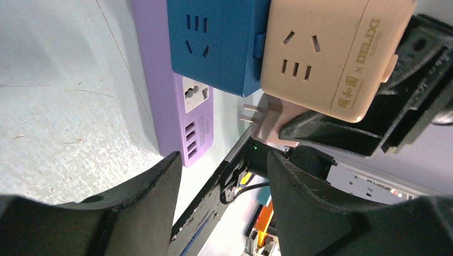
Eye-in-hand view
If a flash went off at the camera, which object would its light reach first, the purple power strip or the plug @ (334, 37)?
the plug

After a vertical flip (top swapped with bottom), which half of the image would the plug be in, right or left?
right

Would pushing the purple power strip toward the plug send it rightward in this image?
yes

Were both items moved onto the same ray from the camera without changing their distances, which would be the occluded one, the plug or the purple power strip?
the purple power strip

If a waterline drawn on the image rose steadily from its bottom edge, which of the purple power strip or the blue adapter would it reach last?
the blue adapter

